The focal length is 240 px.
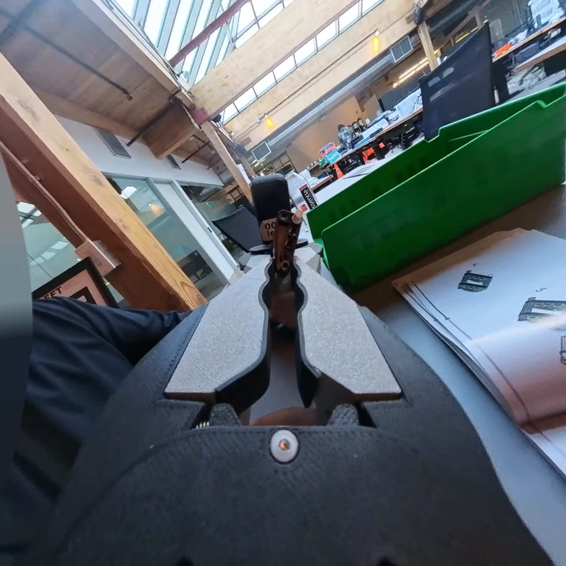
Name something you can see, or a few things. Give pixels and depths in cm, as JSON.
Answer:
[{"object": "green bin", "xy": [428, 199], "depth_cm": 27.3}]

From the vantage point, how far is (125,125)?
4366mm

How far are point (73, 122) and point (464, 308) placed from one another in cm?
477.2

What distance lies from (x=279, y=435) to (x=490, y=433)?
0.151m

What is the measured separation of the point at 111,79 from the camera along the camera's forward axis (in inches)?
131.28

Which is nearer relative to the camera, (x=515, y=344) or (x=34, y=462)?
(x=515, y=344)

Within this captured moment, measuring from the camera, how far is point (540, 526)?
10.0 cm

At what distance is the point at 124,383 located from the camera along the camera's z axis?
66mm

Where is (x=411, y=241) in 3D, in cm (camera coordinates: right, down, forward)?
(16.1, -5.2, 29.6)

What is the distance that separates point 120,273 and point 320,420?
923 mm

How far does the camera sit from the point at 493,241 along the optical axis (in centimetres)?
25.7

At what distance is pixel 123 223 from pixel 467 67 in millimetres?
1644

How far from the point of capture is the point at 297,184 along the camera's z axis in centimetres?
72.0

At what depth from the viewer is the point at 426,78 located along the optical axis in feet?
4.417

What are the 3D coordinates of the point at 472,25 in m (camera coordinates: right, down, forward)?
(3.822, -5.180, 4.777)

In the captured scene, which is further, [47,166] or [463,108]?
[463,108]

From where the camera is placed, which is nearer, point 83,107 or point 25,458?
point 25,458

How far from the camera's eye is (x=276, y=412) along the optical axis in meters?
0.232
